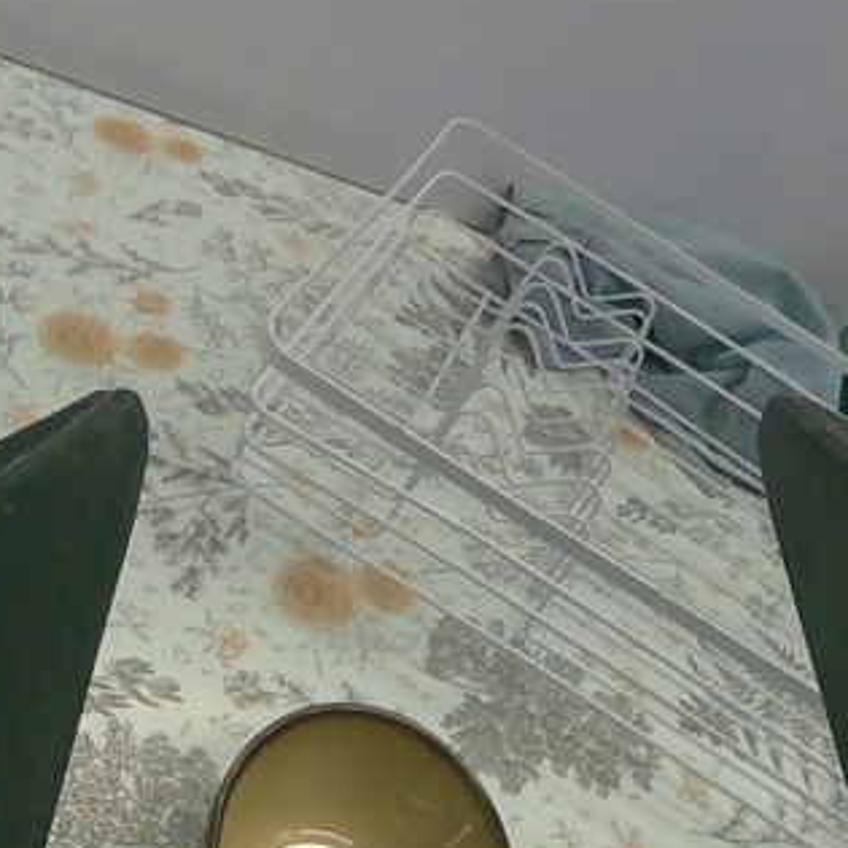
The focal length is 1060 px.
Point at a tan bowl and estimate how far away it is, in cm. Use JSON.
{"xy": [354, 822], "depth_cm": 39.8}
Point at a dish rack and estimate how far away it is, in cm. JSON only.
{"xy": [456, 418], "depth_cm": 63.8}
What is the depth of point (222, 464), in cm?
53.2
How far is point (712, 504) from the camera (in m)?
0.702
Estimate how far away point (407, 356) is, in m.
0.667
